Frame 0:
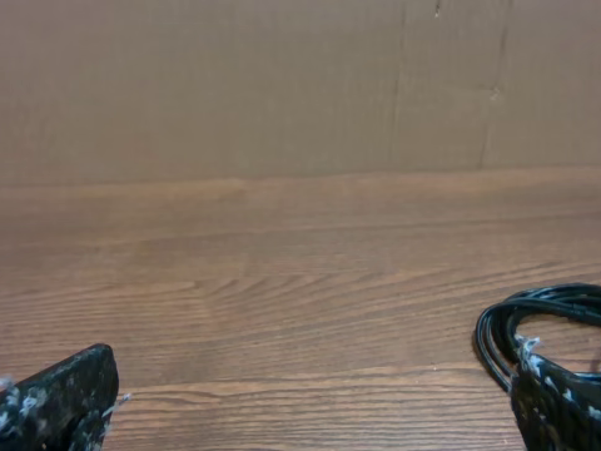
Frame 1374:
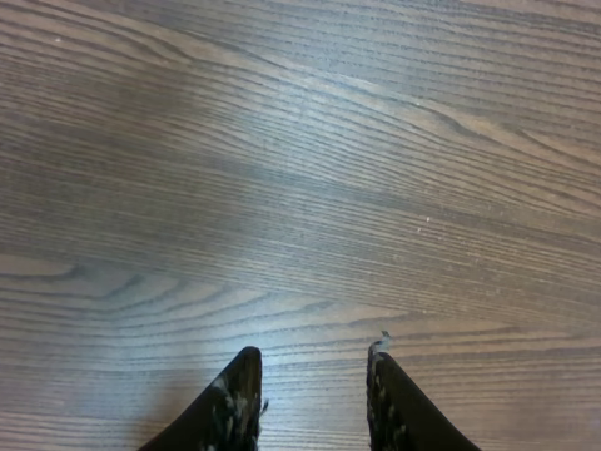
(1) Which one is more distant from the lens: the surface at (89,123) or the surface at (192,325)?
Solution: the surface at (192,325)
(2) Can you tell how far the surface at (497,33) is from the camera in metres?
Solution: approx. 0.283 metres
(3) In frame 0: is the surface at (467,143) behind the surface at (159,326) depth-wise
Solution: yes
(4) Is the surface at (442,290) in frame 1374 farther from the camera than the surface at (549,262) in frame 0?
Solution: no
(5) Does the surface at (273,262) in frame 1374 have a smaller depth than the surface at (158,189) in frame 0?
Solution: yes
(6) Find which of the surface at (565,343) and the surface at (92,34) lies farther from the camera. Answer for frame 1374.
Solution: the surface at (565,343)
